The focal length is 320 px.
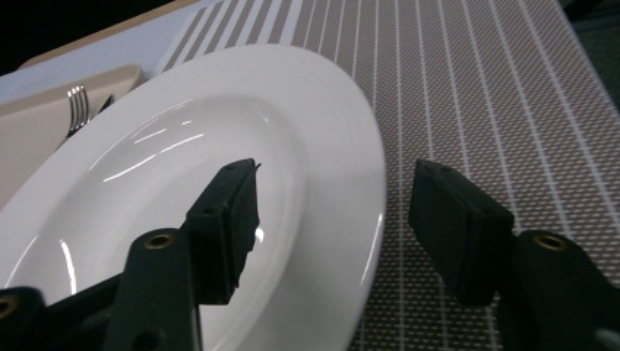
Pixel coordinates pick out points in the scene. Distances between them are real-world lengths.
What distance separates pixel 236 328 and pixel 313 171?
0.067m

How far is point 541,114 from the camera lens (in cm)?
13.2

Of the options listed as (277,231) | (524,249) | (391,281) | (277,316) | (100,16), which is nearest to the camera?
(524,249)

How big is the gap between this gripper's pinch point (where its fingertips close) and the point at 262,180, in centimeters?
5.6

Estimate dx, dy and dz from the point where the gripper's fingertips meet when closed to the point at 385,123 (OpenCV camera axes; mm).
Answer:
(29, -33, 48)

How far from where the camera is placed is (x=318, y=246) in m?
0.099

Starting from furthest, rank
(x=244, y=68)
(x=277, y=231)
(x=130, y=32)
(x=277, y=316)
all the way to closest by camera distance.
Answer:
(x=130, y=32), (x=244, y=68), (x=277, y=231), (x=277, y=316)

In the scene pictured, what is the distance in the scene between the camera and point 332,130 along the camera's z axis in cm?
12.1

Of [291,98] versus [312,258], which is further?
[291,98]

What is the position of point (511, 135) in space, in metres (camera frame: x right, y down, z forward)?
(0.084, -0.017, 0.132)

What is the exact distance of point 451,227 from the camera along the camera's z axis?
0.076 metres

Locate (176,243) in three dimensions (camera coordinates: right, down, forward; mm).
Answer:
(-28, 15, 68)

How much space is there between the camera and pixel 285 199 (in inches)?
5.64

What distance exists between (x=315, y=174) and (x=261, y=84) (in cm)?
7.1

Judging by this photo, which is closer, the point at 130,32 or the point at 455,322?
the point at 455,322

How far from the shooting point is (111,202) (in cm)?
18.5

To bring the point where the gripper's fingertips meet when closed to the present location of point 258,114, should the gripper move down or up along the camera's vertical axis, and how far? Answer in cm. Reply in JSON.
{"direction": "up", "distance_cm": 3.8}

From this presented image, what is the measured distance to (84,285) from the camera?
0.527 feet

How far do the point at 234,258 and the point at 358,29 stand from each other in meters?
0.189

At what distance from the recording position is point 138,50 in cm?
35.3

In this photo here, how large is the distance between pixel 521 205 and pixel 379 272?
57 millimetres

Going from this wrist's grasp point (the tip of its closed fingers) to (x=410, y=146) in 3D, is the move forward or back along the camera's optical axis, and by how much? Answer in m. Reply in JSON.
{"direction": "forward", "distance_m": 0.034}

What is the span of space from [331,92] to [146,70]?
0.254 metres

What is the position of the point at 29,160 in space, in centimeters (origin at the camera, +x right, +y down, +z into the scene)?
(-25.4, -1.4, 28.7)

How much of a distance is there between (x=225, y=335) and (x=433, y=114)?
0.435 ft

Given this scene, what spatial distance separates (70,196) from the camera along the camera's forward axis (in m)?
0.179

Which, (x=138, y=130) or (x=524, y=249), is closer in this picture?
(x=524, y=249)
